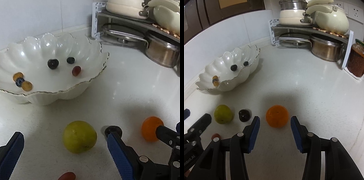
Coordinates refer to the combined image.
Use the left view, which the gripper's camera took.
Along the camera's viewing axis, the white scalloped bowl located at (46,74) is 30.6 centimetres out.
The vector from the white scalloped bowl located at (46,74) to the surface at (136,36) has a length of 36.1 centimetres.
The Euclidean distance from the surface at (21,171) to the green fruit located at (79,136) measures 10.5 centimetres.
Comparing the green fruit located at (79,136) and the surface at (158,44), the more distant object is the surface at (158,44).
